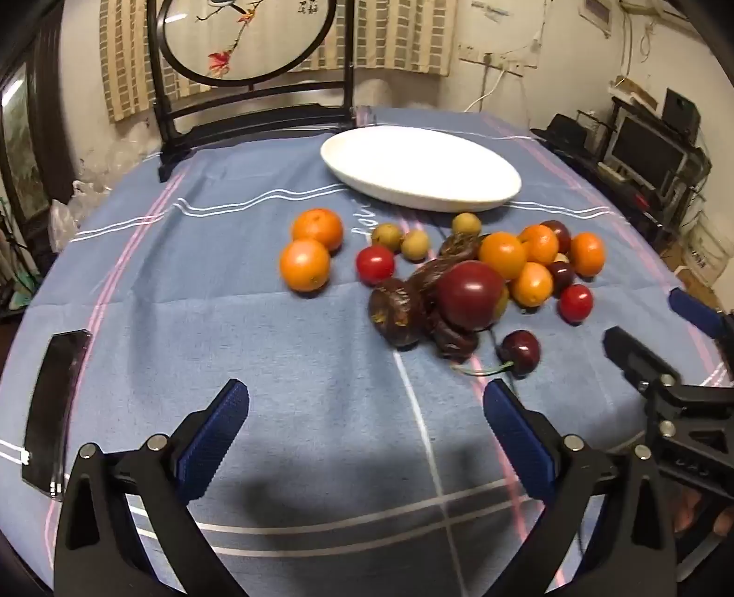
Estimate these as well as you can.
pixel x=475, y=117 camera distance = 628 mm
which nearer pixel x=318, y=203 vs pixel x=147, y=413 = pixel x=147, y=413
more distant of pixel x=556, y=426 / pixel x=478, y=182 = pixel x=478, y=182
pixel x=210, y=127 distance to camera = 391 mm
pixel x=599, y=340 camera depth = 184 mm
